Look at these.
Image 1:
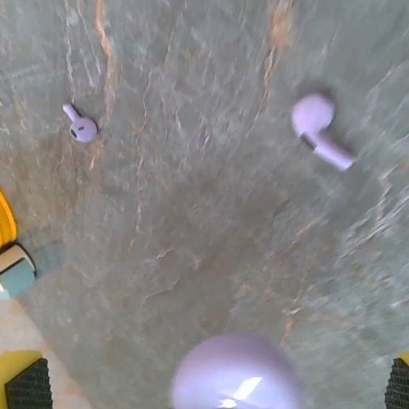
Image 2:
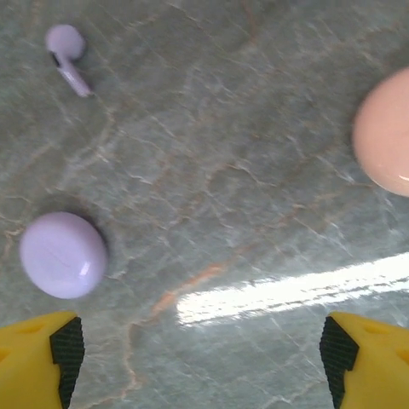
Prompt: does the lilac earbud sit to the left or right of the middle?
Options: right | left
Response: left

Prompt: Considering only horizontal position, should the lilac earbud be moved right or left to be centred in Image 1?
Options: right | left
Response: left

